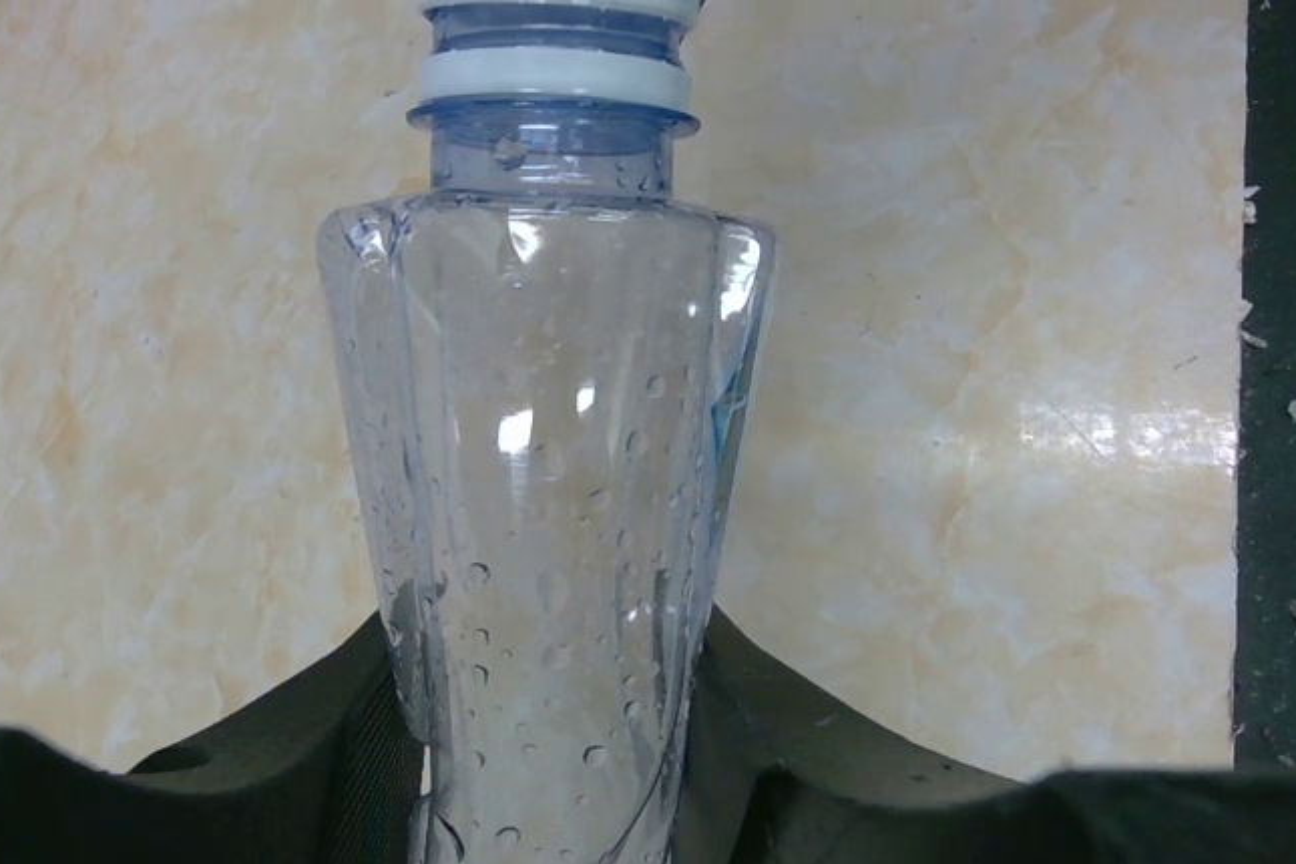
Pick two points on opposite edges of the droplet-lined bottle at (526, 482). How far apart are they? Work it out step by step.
Actual size ≈ 4.2 cm
Edge pixels: (358, 482), (728, 482)
Size in the image = 728 - 358 = 370 px
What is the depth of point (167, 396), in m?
0.386
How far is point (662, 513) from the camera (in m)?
0.092
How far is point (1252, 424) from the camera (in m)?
0.227
